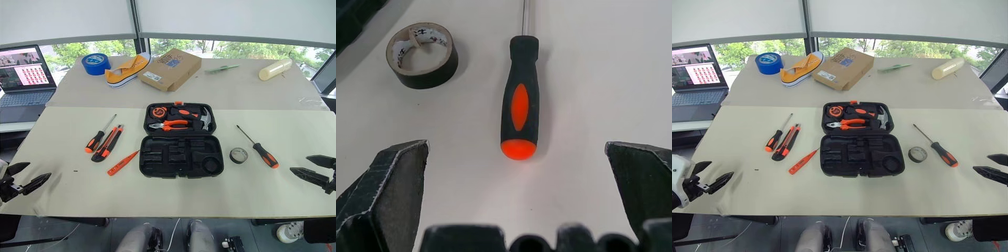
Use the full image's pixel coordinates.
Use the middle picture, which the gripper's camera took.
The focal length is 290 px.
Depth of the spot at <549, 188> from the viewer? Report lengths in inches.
7.3
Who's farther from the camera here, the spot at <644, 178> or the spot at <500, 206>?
spot at <500, 206>
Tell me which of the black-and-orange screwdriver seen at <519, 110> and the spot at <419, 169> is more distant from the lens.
black-and-orange screwdriver seen at <519, 110>
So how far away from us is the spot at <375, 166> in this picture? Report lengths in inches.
2.8
